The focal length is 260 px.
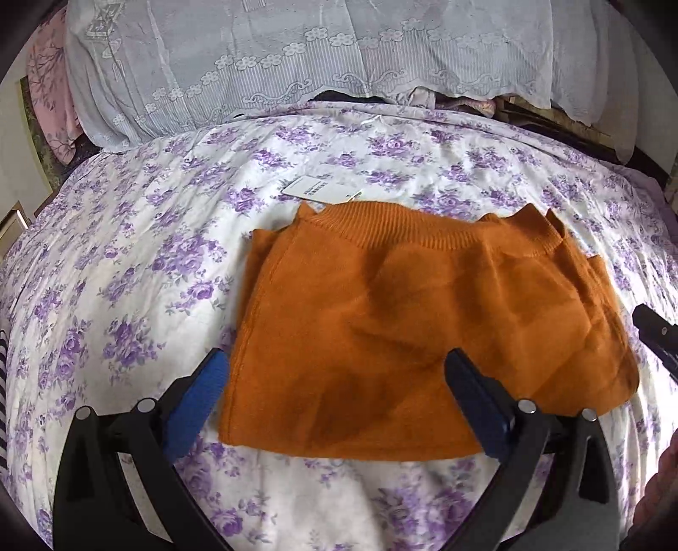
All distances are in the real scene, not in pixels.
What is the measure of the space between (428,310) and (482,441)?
0.104 m

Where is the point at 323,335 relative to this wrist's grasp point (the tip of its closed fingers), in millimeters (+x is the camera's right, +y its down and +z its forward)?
(-7, 0, 24)

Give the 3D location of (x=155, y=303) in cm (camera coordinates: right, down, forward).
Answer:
(-14.2, 2.0, 16.9)

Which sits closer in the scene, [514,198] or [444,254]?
[444,254]

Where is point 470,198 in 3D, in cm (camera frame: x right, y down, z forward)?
(16.3, -9.6, 27.4)

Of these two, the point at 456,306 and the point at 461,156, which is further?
the point at 461,156

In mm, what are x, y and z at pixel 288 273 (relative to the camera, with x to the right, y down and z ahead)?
(-33, -4, 184)

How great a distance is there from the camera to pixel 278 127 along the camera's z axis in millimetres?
390

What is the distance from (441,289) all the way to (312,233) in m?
0.106

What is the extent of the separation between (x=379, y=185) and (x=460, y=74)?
1.356 ft

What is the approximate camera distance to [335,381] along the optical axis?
0.136m

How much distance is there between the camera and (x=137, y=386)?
125mm

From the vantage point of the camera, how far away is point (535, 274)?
173 mm

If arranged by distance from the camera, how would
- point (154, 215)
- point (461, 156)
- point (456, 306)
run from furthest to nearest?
point (461, 156) → point (154, 215) → point (456, 306)

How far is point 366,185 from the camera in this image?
0.297 meters

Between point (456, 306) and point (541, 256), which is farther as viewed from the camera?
point (541, 256)

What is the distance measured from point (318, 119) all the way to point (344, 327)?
0.438m

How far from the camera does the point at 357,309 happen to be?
0.548 feet

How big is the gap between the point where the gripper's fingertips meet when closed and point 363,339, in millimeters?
28

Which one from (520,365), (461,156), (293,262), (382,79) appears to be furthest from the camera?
(382,79)

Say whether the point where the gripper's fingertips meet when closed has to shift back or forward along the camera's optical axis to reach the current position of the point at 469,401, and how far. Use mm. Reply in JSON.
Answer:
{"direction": "back", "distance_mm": 50}

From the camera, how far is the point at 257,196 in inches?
10.72

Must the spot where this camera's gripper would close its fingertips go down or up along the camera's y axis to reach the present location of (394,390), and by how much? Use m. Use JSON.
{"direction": "down", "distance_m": 0.027}

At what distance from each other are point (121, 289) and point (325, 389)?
207 mm

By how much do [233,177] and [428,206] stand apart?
23.1 cm

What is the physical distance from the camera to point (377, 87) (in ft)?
1.563

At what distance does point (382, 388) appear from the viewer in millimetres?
133
